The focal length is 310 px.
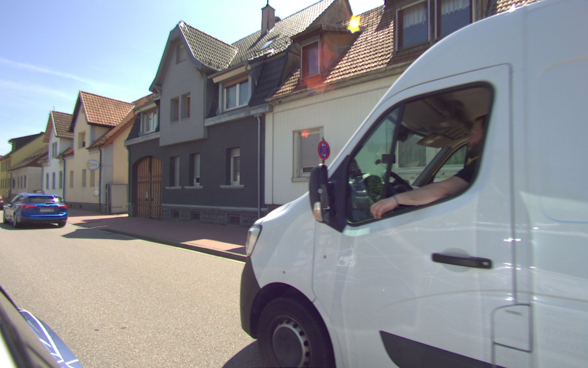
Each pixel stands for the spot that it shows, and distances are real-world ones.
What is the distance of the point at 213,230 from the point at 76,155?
20551mm

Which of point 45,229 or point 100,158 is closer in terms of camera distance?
point 45,229

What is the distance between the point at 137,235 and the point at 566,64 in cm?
1147

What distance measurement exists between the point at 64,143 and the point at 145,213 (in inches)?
703

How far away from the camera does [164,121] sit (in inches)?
616

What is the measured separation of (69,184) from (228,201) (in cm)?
2143

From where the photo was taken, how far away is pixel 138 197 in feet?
60.7

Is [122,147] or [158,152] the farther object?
[122,147]

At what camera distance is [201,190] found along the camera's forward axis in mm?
13708

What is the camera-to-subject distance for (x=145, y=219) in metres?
17.9

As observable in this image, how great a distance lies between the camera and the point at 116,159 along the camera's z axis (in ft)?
72.0

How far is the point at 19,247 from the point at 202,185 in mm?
6682

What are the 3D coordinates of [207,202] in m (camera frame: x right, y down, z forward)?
(-3.62, 0.84, 13.47)

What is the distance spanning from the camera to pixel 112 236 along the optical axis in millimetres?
11289

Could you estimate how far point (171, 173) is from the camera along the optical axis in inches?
619

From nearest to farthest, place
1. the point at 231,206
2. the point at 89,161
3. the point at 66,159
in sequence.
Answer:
the point at 231,206, the point at 89,161, the point at 66,159

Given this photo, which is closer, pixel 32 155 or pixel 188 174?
pixel 188 174

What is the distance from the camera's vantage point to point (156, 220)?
1672cm

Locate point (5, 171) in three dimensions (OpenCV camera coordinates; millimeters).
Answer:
(-44221, -1773, 47656)

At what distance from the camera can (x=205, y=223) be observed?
1368cm

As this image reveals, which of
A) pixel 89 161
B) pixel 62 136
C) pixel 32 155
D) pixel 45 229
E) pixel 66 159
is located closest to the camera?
pixel 45 229

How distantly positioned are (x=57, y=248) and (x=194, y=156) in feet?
23.7

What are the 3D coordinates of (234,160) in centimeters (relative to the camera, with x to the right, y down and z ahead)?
(-233, -92, 1298)
